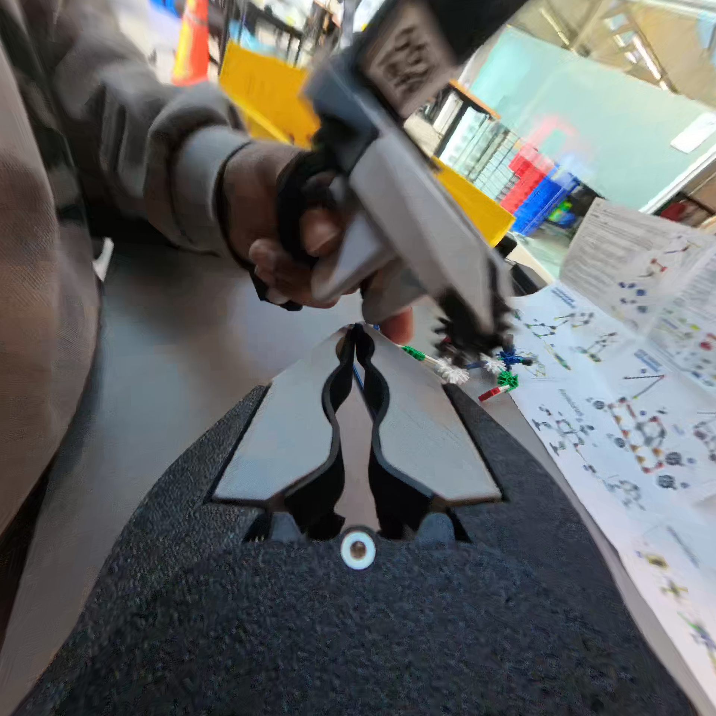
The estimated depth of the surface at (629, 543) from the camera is 0.295 m.
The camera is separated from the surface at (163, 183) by 0.194 m.
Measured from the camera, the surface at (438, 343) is 0.370 m away.
